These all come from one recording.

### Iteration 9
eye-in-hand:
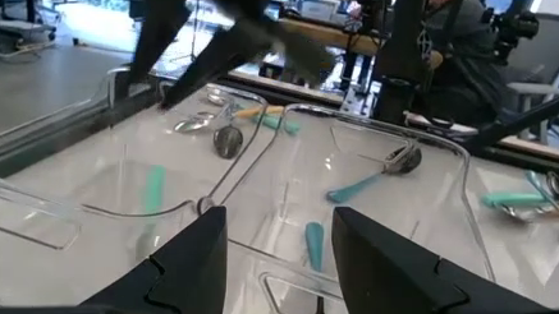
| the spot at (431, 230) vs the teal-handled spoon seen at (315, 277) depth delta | 0.263 m. |
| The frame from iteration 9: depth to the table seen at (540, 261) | 0.438 m. |
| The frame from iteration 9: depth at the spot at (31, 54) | 3.717 m. |

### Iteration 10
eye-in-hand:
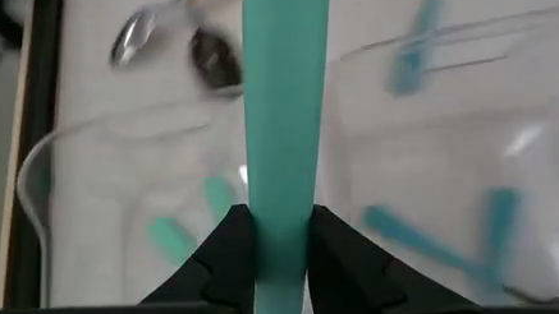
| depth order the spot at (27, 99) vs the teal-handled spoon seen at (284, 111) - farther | The spot at (27, 99). |
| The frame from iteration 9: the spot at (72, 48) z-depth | 4.182 m. |
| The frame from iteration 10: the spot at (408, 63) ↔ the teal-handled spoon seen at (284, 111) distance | 0.268 m. |

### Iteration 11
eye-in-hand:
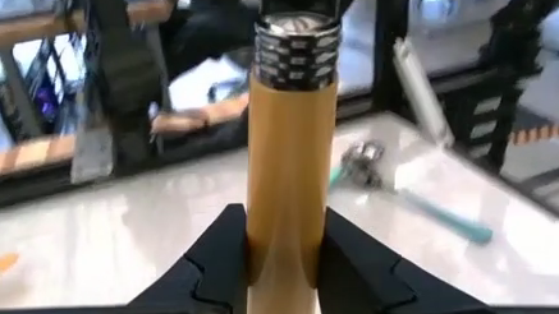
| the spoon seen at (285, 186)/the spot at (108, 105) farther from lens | The spot at (108, 105). |

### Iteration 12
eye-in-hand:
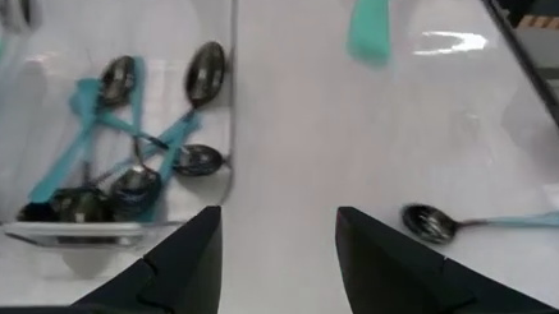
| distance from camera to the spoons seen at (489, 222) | 0.339 m. |
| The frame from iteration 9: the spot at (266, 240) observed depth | 0.373 m. |
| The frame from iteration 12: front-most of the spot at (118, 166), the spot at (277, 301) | The spot at (277, 301). |
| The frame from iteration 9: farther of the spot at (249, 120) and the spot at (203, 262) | The spot at (249, 120). |
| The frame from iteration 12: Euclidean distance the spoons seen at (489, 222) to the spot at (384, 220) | 0.082 m. |
